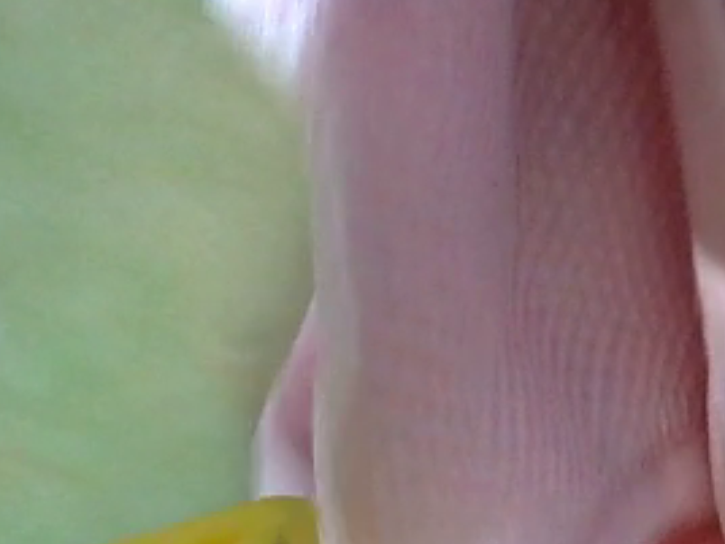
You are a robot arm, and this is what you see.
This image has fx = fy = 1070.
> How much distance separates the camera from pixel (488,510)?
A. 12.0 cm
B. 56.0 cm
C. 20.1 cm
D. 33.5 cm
A
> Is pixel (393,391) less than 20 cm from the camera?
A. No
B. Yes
B
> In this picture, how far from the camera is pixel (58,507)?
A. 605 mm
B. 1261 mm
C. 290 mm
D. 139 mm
D
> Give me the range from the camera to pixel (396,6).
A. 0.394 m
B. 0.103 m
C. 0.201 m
B
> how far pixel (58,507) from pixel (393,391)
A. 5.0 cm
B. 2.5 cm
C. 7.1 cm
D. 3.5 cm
A
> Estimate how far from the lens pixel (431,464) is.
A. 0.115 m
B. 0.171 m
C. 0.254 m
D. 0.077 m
A
